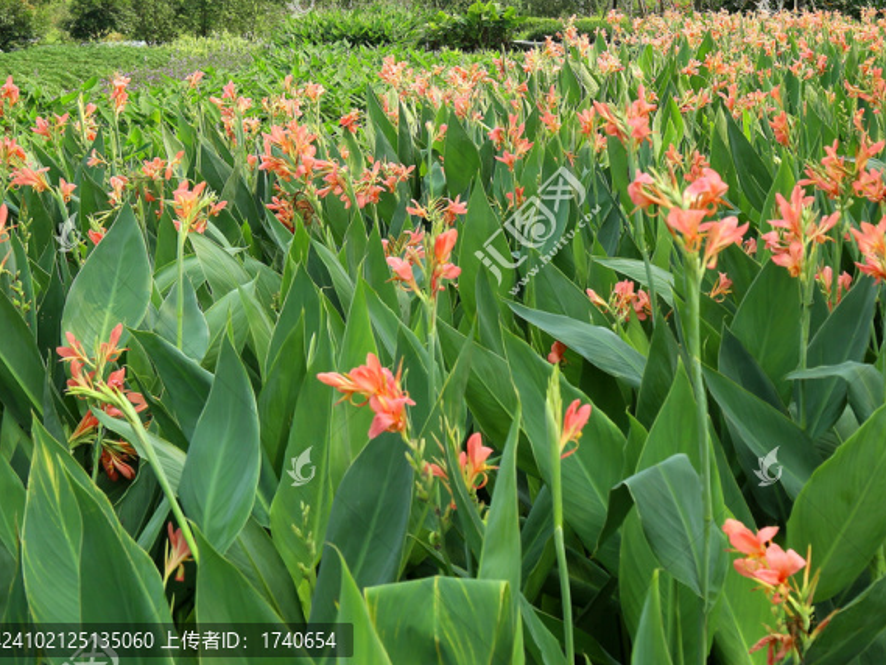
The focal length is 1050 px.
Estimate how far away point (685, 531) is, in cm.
171.8
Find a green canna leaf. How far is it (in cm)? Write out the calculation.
Location: (223, 455)
Opposite edges: (215, 545), (234, 348)
Span in the image = sqrt((234 - 215)^2 + (545 - 348)^2) = 198 px
Physical span: about 34.5 cm
Distance = focal length * physical span / span in the image = 1050 * 34.5 / 198 = 183.0 cm
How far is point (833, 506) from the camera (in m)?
1.812
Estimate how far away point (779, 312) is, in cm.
211.6
